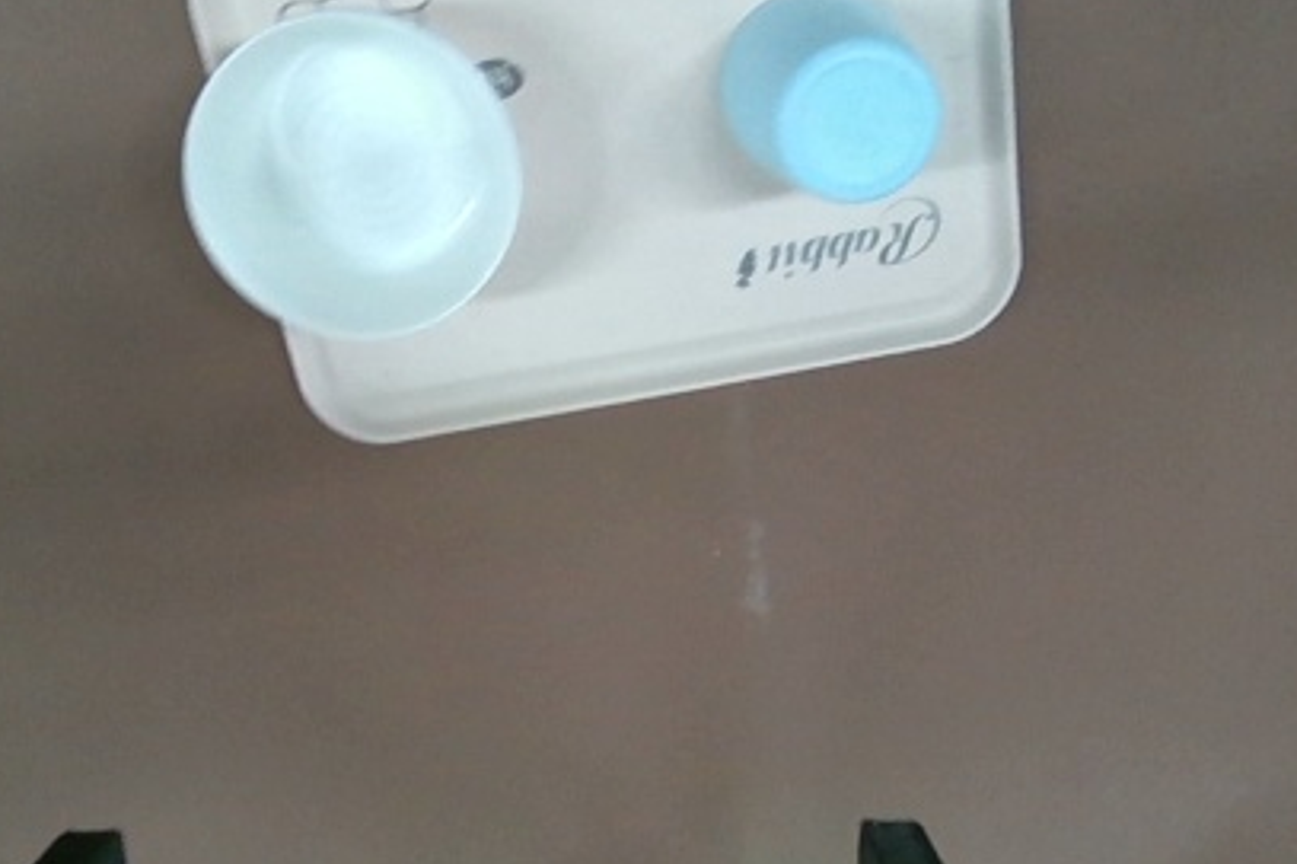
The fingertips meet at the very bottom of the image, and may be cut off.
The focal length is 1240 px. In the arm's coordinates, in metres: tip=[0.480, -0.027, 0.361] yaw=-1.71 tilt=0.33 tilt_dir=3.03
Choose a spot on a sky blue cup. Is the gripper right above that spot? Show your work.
Sky blue cup: pixel (833, 103)
Going straight down, the gripper lands at: (539, 169)
Gap right in the picture ≈ 0.098 m
Gap up in the picture ≈ 0.041 m
Picture right, in the arm's axes = (cos(yaw), sin(yaw)) = (cos(-1.71), sin(-1.71)) = (-0.139, -0.990)
Picture up, in the arm's axes = (-sin(yaw), cos(yaw)) = (0.990, -0.139)
Move = gap right × picture right + gap up × picture up = 0.098 × (-0.139, -0.990) + 0.041 × (0.990, -0.139) = (0.027, -0.103) m
New position = tip + move = (0.480, -0.027) + (0.027, -0.103) = (0.507, -0.130) m
Distance to move = √(0.027² + (-0.103)²) = 0.106 m
Lined up (within 0.02 m)? 0.106 ≥ 0.02, so no
